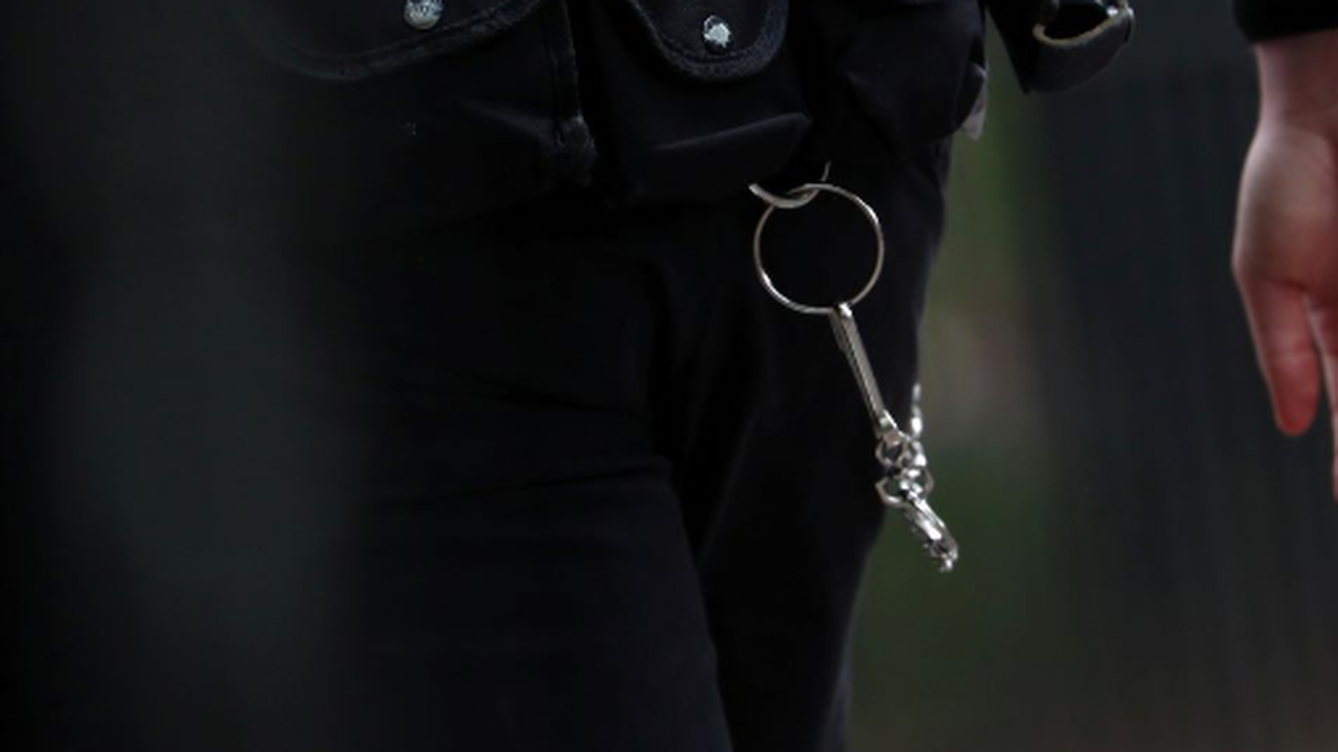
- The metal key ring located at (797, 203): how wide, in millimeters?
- 49 millimeters.
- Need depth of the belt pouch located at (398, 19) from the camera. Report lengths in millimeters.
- 1024 millimeters.
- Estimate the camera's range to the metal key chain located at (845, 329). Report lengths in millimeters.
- 1124 millimeters.
